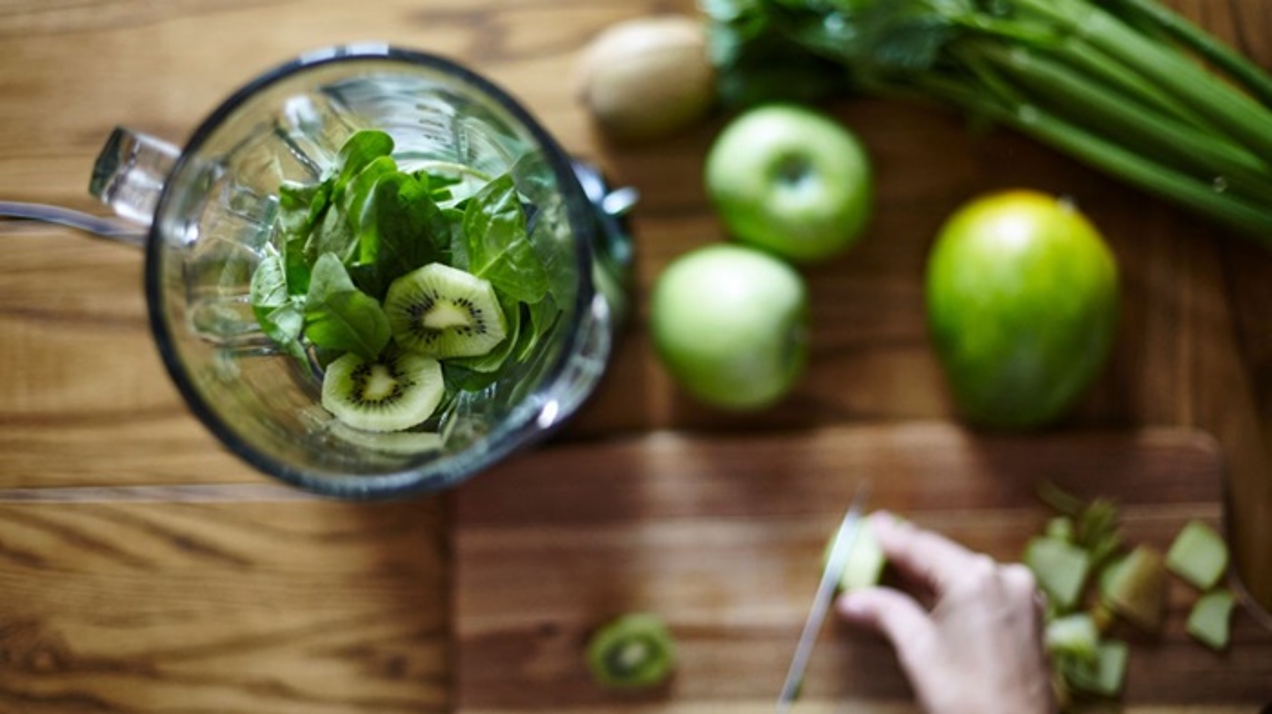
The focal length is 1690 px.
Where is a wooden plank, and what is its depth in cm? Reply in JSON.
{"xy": [767, 553], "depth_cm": 80.3}
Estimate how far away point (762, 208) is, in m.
0.787
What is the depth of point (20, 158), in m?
0.838
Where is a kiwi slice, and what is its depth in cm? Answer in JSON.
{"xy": [382, 389], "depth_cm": 60.9}
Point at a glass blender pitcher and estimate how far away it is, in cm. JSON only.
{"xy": [242, 226], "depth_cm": 65.0}
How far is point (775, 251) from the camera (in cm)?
80.6
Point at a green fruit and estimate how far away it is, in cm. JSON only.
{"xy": [1020, 307], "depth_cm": 76.2}
